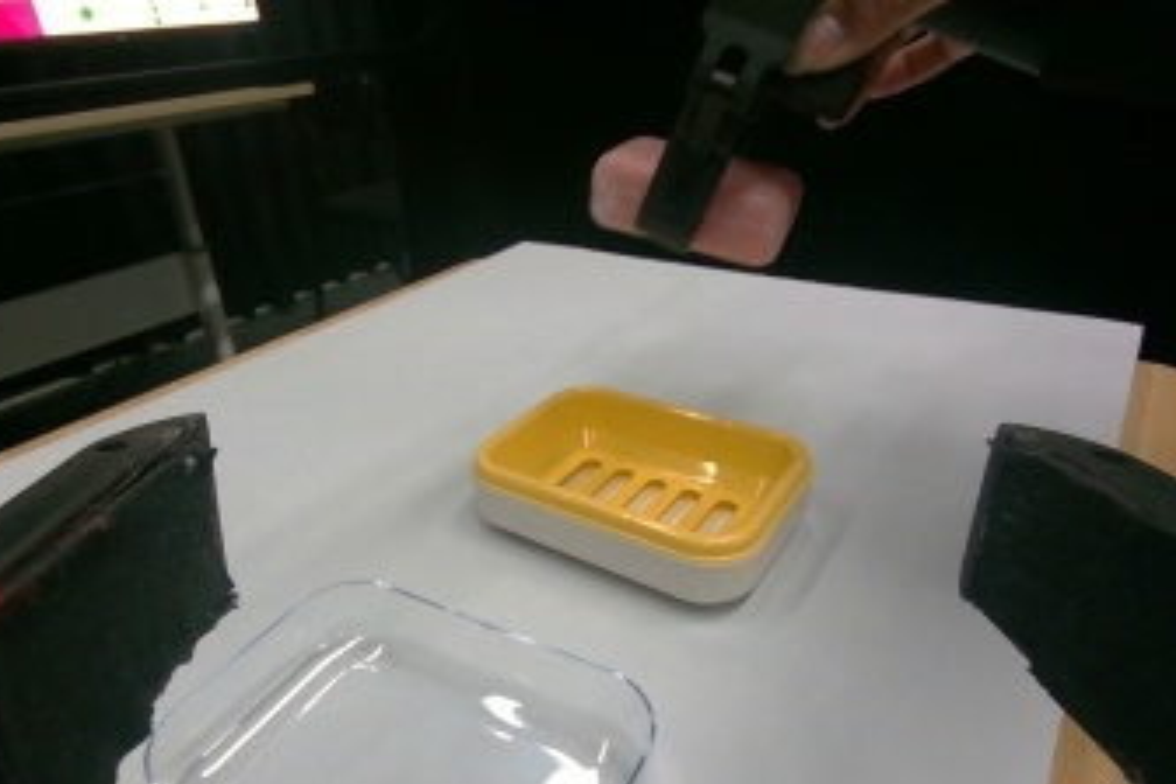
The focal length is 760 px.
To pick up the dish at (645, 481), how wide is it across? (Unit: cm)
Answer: 13.4
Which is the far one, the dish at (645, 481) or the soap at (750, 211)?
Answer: dish
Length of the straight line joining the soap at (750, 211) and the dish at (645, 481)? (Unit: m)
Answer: 0.132
